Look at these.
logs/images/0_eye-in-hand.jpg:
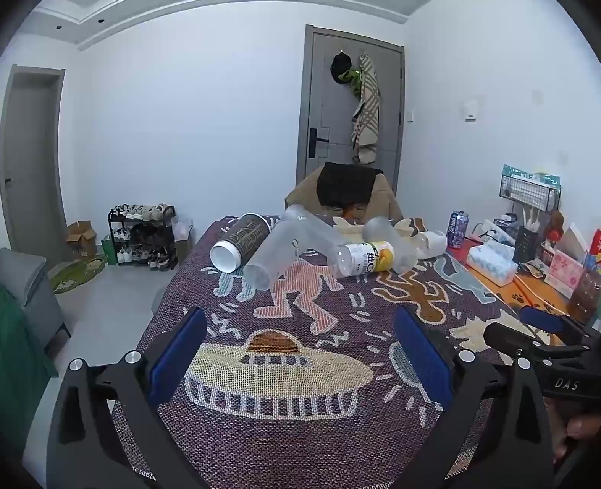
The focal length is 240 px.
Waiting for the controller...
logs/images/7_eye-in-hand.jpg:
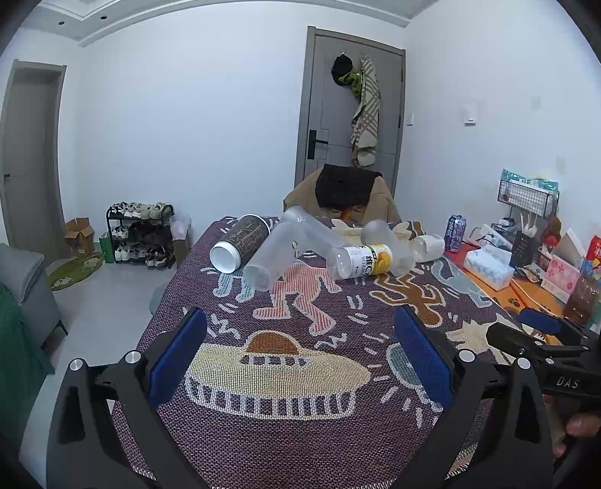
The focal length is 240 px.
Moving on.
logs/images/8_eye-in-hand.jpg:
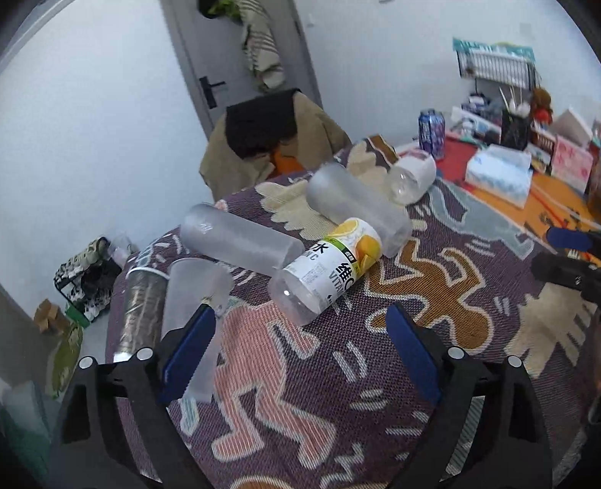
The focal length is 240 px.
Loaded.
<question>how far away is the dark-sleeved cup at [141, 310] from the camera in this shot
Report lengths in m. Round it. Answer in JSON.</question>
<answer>{"estimate_m": 0.2}</answer>
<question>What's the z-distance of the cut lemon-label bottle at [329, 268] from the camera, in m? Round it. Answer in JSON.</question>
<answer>{"estimate_m": 0.2}</answer>
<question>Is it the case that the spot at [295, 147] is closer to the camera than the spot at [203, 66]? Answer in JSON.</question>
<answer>{"estimate": true}</answer>
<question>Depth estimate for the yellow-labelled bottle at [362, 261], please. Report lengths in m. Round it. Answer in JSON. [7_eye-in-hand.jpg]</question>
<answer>{"estimate_m": 0.4}</answer>
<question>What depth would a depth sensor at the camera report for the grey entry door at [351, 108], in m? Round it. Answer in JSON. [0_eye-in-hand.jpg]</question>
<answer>{"estimate_m": 1.6}</answer>
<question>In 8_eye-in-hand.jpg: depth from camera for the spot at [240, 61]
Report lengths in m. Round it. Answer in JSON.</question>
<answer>{"estimate_m": 1.2}</answer>
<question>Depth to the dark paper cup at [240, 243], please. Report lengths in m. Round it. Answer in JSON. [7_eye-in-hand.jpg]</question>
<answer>{"estimate_m": 0.4}</answer>
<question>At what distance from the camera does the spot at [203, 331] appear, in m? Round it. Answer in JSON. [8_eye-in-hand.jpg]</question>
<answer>{"estimate_m": 0.1}</answer>
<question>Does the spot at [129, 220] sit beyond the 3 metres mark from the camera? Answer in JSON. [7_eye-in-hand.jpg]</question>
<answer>{"estimate": false}</answer>
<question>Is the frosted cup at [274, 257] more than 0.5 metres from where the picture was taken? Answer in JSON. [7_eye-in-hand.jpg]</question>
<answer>{"estimate": false}</answer>
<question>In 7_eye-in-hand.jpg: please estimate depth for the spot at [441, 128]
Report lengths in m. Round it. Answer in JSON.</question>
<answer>{"estimate_m": 1.2}</answer>
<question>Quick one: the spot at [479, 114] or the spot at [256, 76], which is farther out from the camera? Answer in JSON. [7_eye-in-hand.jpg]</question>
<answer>{"estimate": "spot at [256, 76]"}</answer>
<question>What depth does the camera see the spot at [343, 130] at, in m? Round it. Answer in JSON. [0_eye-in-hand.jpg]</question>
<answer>{"estimate_m": 1.7}</answer>
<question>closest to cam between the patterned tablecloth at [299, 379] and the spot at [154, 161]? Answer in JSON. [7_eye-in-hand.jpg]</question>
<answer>{"estimate": "patterned tablecloth at [299, 379]"}</answer>
